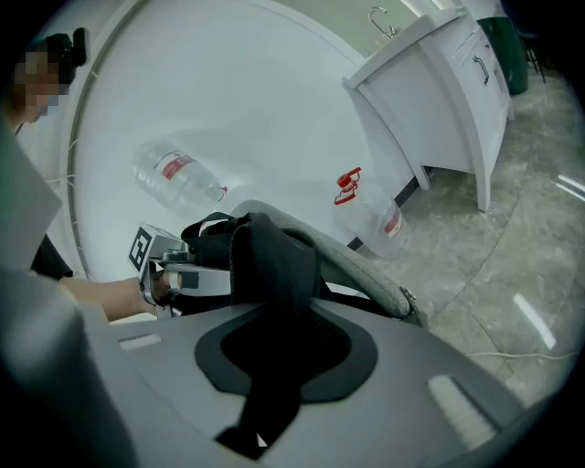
Please tell me the depth of the point at [228, 110] as seen from the camera.
Around 53.3 cm
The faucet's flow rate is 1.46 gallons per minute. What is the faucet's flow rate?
The faucet's flow rate is 1.46 gallons per minute.
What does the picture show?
A wide-angle view past a grey and black device shows two clear plastic bottles, a white cabinet with a faucet, a grey floor and a person at the left edge.
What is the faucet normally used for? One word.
Washing
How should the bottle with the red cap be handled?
Lift it by the red handle and avoid squeezing its thin plastic sides.
